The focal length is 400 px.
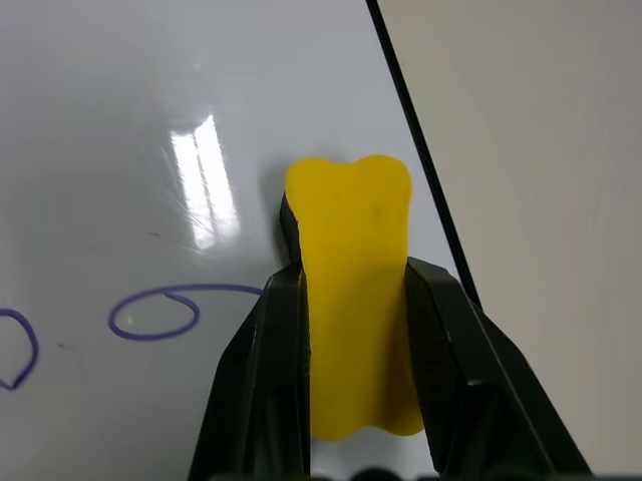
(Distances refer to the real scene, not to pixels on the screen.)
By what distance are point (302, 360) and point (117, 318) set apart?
0.224 ft

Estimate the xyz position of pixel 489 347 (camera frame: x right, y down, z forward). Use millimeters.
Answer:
(30, 19, 66)

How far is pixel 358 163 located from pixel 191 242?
0.055m

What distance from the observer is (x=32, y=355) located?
0.102 m

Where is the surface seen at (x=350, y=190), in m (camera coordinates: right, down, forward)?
(0.009, -0.011, 0.097)

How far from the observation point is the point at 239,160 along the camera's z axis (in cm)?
12.5

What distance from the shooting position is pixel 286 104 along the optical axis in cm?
13.1

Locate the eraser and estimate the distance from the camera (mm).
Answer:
(351, 262), 92 mm

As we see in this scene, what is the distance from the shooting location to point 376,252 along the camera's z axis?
0.093 m

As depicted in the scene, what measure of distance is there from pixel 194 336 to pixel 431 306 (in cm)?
7.0

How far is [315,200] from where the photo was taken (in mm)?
96

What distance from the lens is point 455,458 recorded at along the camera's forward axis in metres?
0.068

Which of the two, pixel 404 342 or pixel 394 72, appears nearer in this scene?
pixel 404 342

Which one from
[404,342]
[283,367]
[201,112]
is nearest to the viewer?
[283,367]

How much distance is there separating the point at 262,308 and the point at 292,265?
0.022 metres

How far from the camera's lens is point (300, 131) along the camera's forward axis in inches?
5.13

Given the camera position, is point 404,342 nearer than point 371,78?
Yes

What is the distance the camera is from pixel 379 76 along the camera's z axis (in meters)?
0.136
